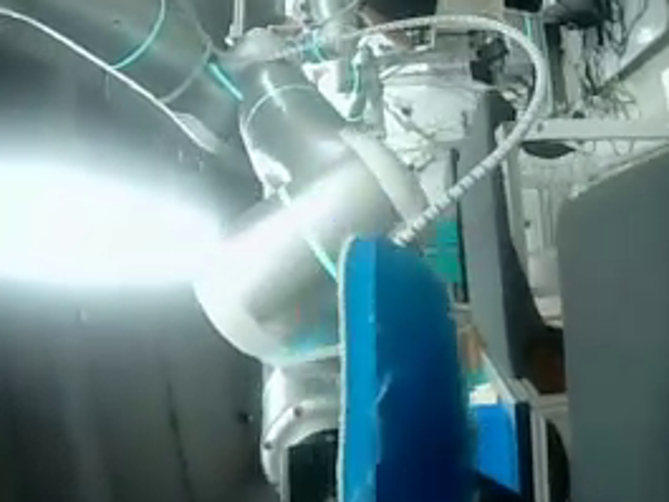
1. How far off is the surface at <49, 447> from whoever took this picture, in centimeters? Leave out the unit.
242.3
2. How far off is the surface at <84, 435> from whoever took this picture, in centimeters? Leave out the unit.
270.3
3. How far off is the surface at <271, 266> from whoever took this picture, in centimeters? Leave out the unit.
42.3
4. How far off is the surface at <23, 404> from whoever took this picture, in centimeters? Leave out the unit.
232.0
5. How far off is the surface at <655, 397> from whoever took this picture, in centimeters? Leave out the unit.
39.0
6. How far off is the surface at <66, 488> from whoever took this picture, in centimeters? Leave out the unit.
247.1
